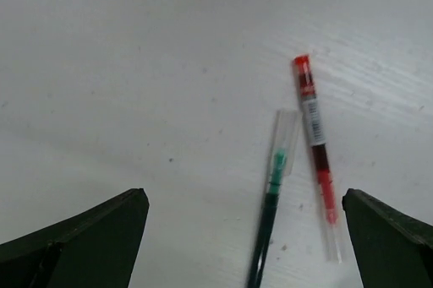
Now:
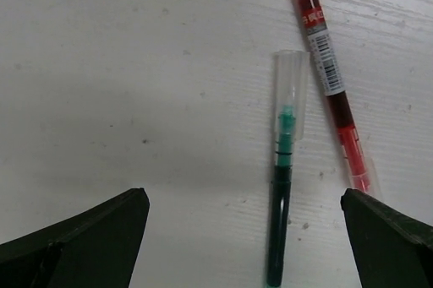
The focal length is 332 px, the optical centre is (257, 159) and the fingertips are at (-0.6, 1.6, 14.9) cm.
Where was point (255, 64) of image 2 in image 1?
[262, 116]
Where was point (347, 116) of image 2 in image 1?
[324, 163]
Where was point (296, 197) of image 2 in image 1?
[279, 221]
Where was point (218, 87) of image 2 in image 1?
[233, 128]
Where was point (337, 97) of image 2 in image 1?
[319, 147]
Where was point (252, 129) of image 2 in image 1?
[253, 163]
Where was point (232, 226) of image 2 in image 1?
[224, 240]
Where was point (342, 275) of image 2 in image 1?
out of view
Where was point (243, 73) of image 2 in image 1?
[252, 120]
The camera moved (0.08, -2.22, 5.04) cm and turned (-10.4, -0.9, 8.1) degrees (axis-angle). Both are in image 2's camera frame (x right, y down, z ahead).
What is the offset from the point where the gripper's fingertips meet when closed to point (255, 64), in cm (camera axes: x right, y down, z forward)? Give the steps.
In image 1: (262, 116)
Lens distortion: small
Corrected for the turn = (262, 116) rotated by (10.4, 0.9, -8.1) degrees = (257, 52)
Parallax in y = 52 - 64 = -12 px
Pixels from centre = 52 - 159 = -107 px
Depth = (focal length * move down - pixels from centre * move ahead) / parallax = (332 * (-2.22) - (-107) * 5.04) / (-12) = (-737.04 - (-539.28)) / (-12) = -197.76 / (-12) = 16.5 cm
Right of the camera = (x - centre x) * depth / focal length = (255 - 257) * 16.5 / 332 = -0.1 cm
Down from the camera = (y - centre y) * depth / focal length = (64 - 159) * 16.5 / 332 = -4.7 cm
Offset = (right, down, depth) - fingertips = (-0.1, -4.7, 16.5) - (-0.6, 1.6, 14.9) = (0.5, -6.3, 1.6) cm
Would the fingertips close on that exact spot? no
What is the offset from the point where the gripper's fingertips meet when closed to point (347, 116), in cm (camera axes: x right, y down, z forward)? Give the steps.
In image 1: (324, 163)
Lens distortion: small
Corrected for the turn = (324, 163) rotated by (10.4, 0.9, -8.1) degrees = (326, 92)
Parallax in y = 92 - 116 = -24 px
Pixels from centre = 92 - 159 = -67 px
Depth = (focal length * move down - pixels from centre * move ahead) / parallax = (332 * (-2.22) - (-67) * 5.04) / (-24) = (-737.04 - (-337.68)) / (-24) = -399.36 / (-24) = 16.6 cm
Right of the camera = (x - centre x) * depth / focal length = (347 - 257) * 16.6 / 332 = 4.5 cm
Down from the camera = (y - centre y) * depth / focal length = (116 - 159) * 16.6 / 332 = -2.2 cm
Offset = (right, down, depth) - fingertips = (4.5, -2.2, 16.6) - (-0.6, 1.6, 14.9) = (5.1, -3.8, 1.7) cm
Would the fingertips close on that exact spot? no
